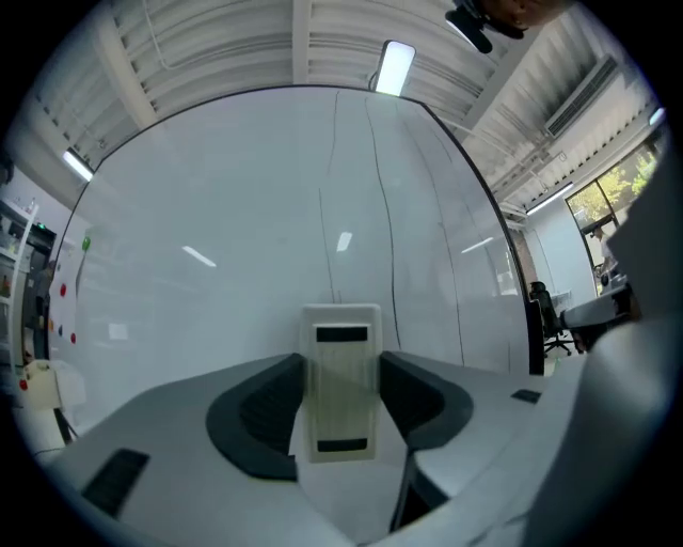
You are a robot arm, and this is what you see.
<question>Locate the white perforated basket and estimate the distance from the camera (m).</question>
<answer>I don't see a white perforated basket.</answer>
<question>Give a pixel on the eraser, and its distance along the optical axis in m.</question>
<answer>(343,390), 0.089m</answer>
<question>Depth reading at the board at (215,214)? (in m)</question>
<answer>Approx. 0.167m.</answer>
